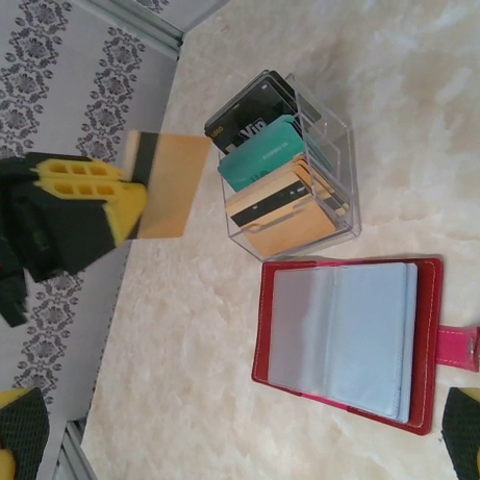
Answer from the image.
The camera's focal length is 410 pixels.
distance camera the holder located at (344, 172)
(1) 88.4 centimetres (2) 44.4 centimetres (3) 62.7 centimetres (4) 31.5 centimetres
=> 4
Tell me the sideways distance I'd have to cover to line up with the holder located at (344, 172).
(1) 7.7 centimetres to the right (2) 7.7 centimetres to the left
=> 1
